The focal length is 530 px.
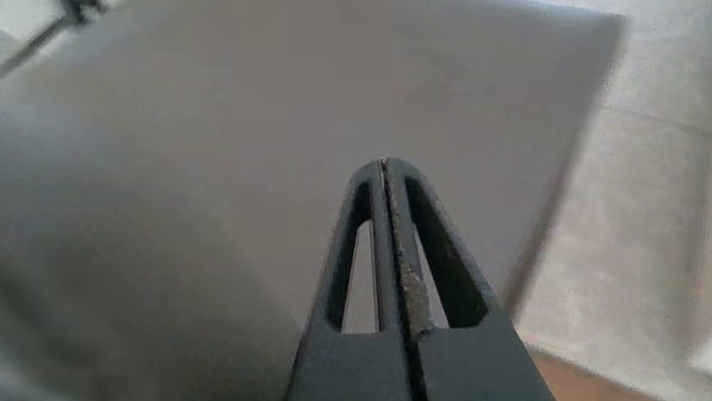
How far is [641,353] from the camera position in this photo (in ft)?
2.68

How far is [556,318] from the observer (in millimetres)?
865

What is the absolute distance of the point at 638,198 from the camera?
1.01m

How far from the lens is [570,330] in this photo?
849mm

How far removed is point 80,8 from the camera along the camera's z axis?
2.678ft

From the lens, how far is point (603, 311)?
0.87 m

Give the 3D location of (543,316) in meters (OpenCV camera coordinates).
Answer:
(0.309, 0.190, 0.869)

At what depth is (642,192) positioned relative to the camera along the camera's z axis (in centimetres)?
101.9

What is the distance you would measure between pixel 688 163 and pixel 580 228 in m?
0.30

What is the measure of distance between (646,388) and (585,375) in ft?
0.28

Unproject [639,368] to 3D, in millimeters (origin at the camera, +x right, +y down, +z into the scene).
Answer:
(431, 255, 802)

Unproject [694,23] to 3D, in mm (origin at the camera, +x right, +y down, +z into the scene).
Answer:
(878, -460, 1352)

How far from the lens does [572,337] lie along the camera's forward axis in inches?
33.19

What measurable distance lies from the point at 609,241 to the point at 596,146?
246 millimetres

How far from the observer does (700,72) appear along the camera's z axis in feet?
4.01
